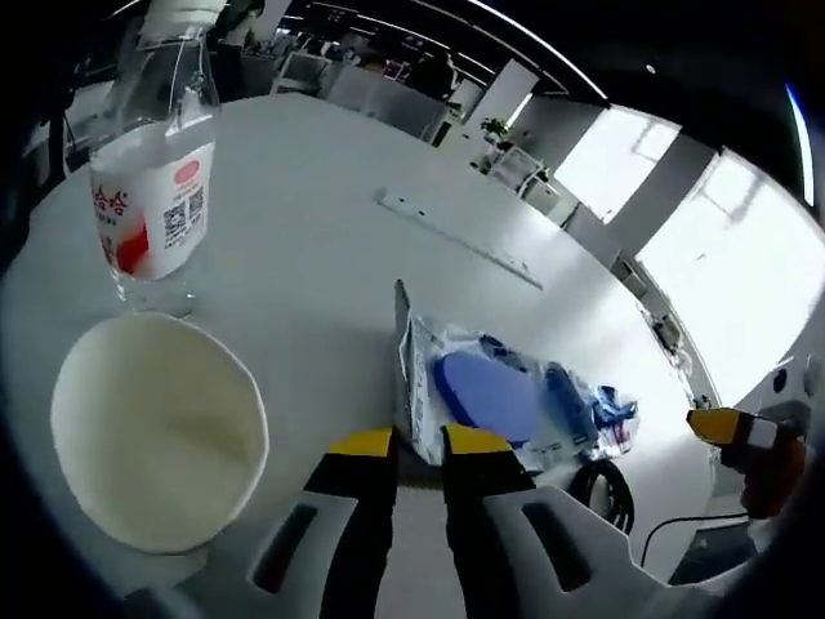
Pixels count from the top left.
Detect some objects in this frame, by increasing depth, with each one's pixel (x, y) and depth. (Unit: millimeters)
1. white ruler: [406, 208]; 358 mm
2. green potted plant: [495, 129]; 2836 mm

